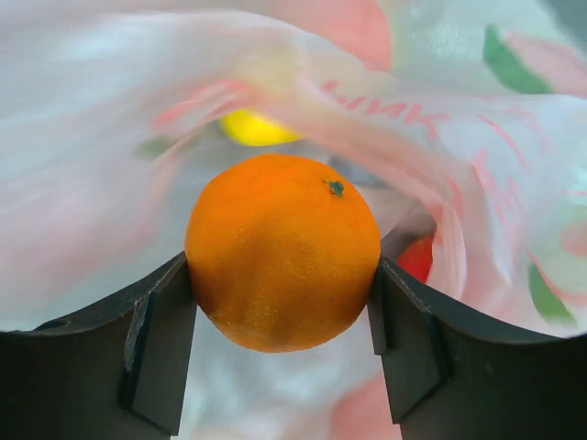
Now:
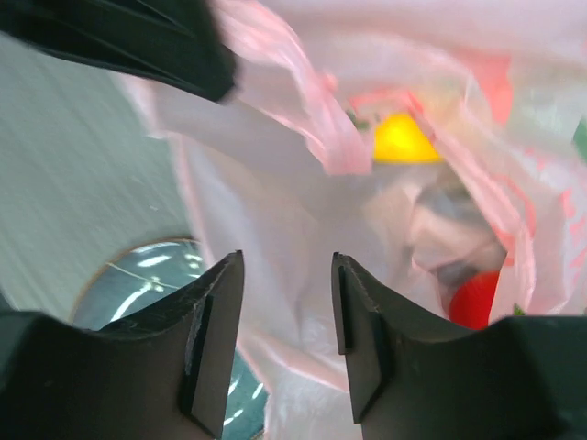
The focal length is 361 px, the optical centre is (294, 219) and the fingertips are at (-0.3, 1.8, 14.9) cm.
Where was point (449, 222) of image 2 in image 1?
[369, 191]
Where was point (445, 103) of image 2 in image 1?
[282, 80]
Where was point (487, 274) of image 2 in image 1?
[422, 242]
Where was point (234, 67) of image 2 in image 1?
out of view
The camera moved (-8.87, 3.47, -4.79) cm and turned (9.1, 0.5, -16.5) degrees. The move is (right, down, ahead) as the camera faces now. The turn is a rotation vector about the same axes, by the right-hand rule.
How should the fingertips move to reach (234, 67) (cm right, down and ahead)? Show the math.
Same point in image 1: out of view, so can't triangulate
Depth by eye ≈ 14.1 cm
Right of the camera = (x - centre x) * depth / focal length = (234 - 294) * 14.1 / 361 = -2.3 cm
Down from the camera = (y - centre y) * depth / focal length = (67 - 219) * 14.1 / 361 = -5.9 cm
From the fingertips = (right, down, depth) - fingertips = (-2.3, -5.9, 14.1) - (-0.3, 1.8, 14.9) = (-2.0, -7.7, -0.8) cm
Is that point where the fingertips would close? no
